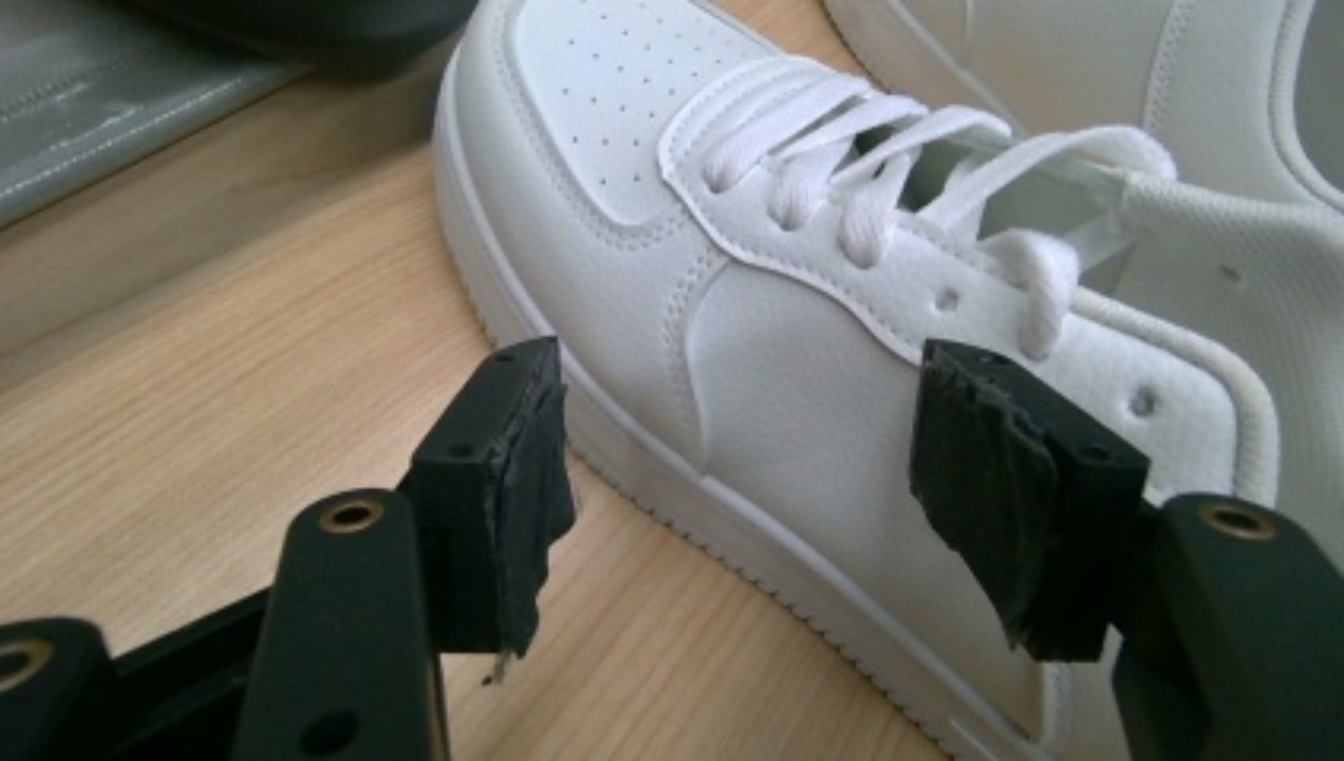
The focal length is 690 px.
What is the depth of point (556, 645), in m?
0.154
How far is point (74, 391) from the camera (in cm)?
15.2
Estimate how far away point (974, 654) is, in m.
0.120
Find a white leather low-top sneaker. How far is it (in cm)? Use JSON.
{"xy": [724, 214], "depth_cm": 13.3}
